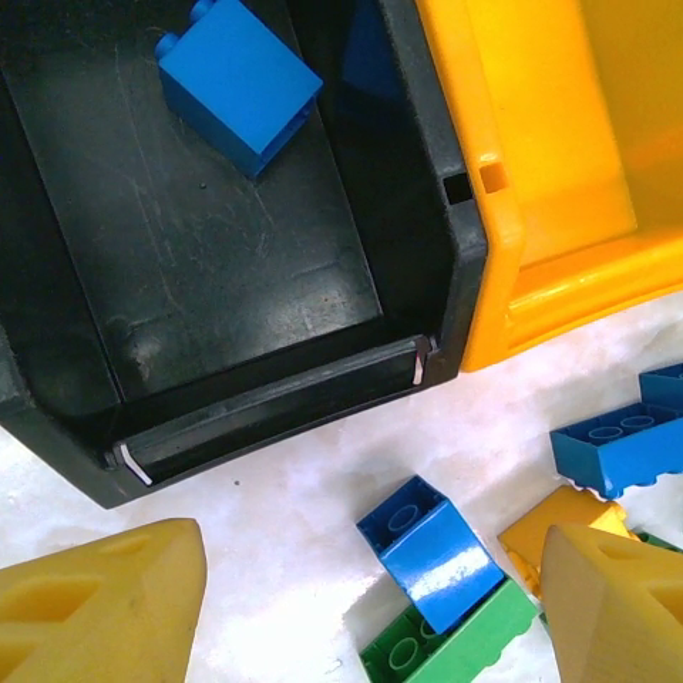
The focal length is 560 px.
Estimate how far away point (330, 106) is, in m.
0.193
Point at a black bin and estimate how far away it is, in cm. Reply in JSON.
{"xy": [279, 413], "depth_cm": 17.3}
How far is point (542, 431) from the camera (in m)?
0.238
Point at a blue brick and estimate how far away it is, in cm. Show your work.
Location: (433, 555)
Endpoints: (389, 497), (473, 608)
Span in pixels = √((473 − 389)² + (608 − 497)²) = 139 px
True span ≈ 5.0 cm
Depth = focal length × true span ÷ span in pixels = 560 × 5.0 ÷ 139 = 20.1 cm
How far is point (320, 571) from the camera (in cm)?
21.6
